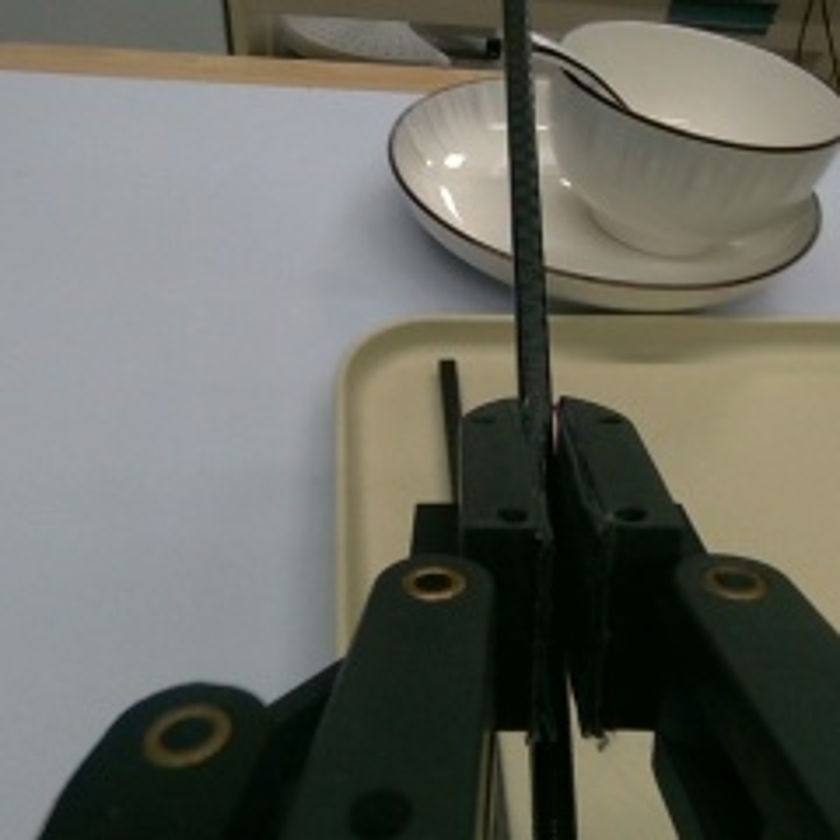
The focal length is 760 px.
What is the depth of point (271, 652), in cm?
18.3
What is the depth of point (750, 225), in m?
0.279
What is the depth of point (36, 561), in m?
0.193
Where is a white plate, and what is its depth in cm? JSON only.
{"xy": [449, 134], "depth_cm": 35.0}
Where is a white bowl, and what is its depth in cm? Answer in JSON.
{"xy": [691, 166], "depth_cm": 25.6}
